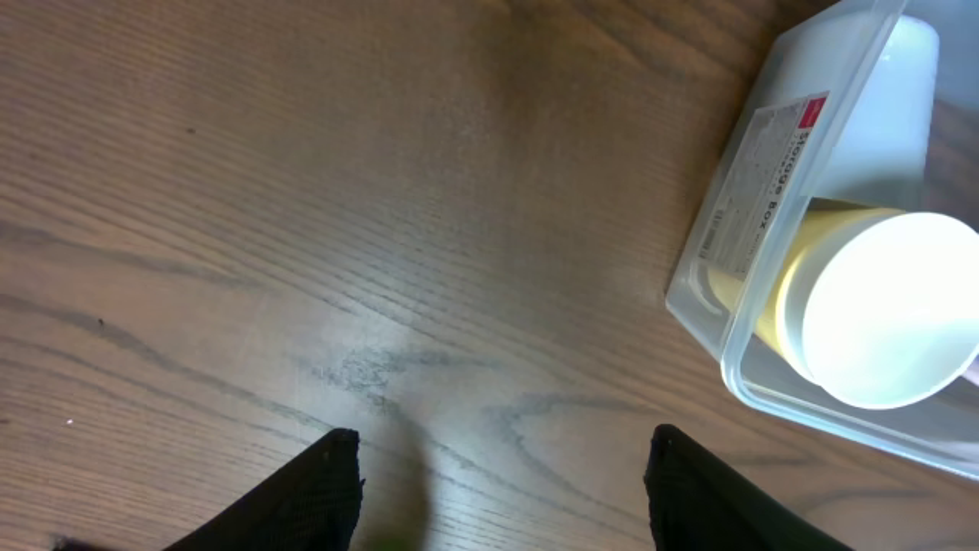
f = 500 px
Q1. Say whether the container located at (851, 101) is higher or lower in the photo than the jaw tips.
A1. Higher.

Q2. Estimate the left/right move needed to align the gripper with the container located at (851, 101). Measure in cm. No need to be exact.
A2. Right 13 centimetres.

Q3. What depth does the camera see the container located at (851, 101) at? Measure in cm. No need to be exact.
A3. 18 centimetres.

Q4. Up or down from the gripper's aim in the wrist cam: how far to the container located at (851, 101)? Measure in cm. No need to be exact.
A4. Up 5 centimetres.

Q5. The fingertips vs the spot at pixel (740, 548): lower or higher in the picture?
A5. Higher.

